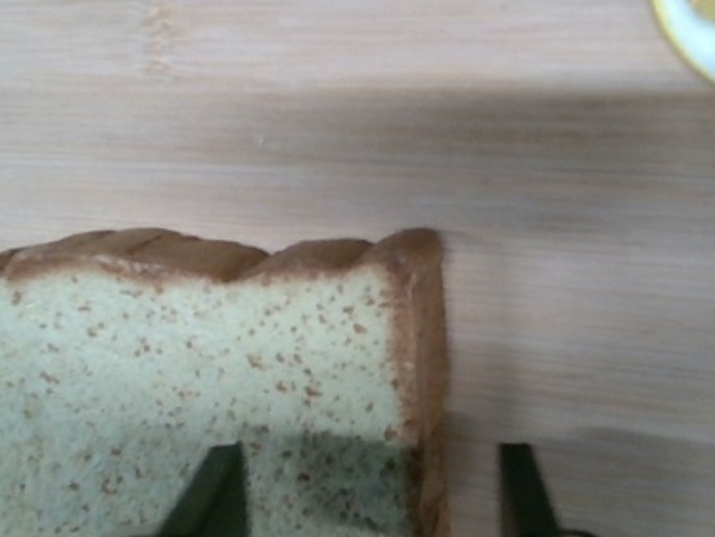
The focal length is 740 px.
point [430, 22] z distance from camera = 0.147 m
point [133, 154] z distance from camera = 0.183 m
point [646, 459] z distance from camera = 0.158 m
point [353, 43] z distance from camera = 0.154 m
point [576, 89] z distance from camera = 0.140 m
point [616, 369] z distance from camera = 0.154 m
